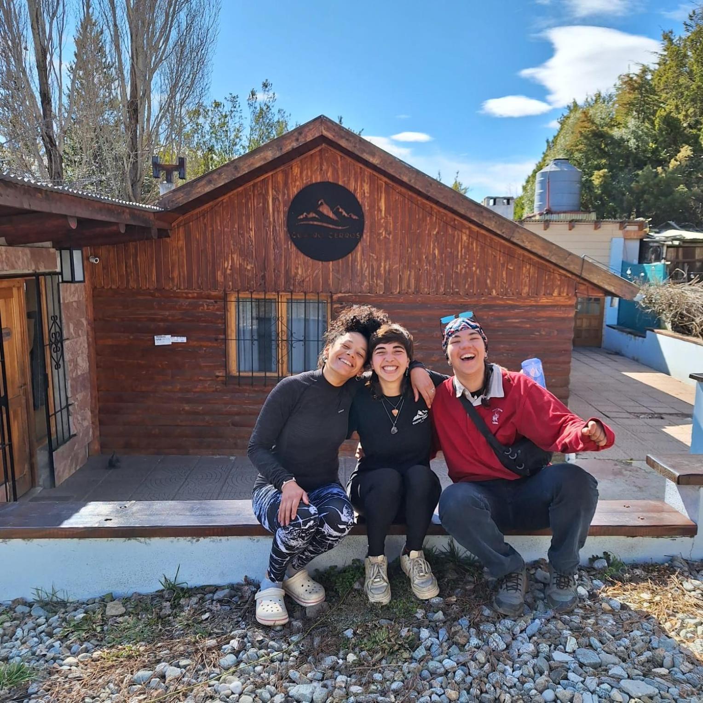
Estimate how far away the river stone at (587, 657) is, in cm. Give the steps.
Edge pixels: (574, 653), (601, 661)
Real size ≈ 11.6 cm
Apparent size = √((601 - 574)² + (661 - 653)²) = 28 px
Focal length ≈ 600 px
Distance = focal length · real size / apparent size = 600 · 11.6 / 28 = 248.6 cm
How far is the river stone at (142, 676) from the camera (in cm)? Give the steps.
Edge pixels: (132, 676), (152, 676)
Real size ≈ 8.3 cm
Apparent size = 152 - 132 = 20 px
Distance = focal length · real size / apparent size = 600 · 8.3 / 20 = 249.0 cm
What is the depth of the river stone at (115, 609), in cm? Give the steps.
Edge pixels: (105, 609), (125, 609)
Real size ≈ 10.3 cm
Apparent size = 125 - 105 = 20 px
Distance = focal length · real size / apparent size = 600 · 10.3 / 20 = 309.0 cm
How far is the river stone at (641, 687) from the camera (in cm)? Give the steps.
Edge pixels: (620, 688), (658, 690)
Real size ≈ 14.6 cm
Apparent size = √((658 - 620)² + (690 - 688)²) = 38 px
Distance = focal length · real size / apparent size = 600 · 14.6 / 38 = 230.5 cm
